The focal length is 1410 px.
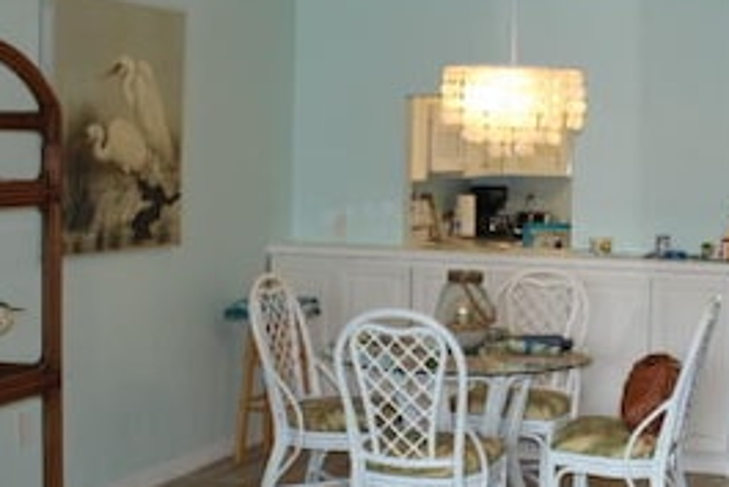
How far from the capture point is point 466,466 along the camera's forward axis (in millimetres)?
4542

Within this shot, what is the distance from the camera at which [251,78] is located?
695 centimetres

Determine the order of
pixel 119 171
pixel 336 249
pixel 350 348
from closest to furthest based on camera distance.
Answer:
pixel 350 348 < pixel 119 171 < pixel 336 249

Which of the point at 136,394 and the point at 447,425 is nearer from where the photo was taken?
the point at 447,425

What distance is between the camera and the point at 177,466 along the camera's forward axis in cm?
639

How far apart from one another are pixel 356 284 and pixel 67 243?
6.16 ft

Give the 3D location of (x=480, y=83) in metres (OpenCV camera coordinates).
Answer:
(0.44, -0.61, 5.39)

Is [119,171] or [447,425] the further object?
[119,171]

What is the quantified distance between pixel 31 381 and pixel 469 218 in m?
3.53

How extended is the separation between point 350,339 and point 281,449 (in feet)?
2.96

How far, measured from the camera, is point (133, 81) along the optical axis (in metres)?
5.95

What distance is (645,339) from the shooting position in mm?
6484

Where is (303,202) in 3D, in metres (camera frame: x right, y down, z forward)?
(-0.31, -0.21, 7.39)

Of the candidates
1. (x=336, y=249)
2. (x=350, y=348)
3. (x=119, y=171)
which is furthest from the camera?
(x=336, y=249)

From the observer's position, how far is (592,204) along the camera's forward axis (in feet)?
22.4

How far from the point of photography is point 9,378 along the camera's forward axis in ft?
14.7

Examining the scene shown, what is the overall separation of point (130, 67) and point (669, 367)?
2.53 meters

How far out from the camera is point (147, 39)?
6040 millimetres

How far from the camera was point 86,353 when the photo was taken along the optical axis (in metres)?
5.75

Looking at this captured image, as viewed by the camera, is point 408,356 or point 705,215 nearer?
point 408,356

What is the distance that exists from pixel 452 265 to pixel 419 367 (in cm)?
240

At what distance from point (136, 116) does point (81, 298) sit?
0.81 meters

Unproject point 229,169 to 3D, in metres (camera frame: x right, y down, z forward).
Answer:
(-0.63, -0.35, 6.79)
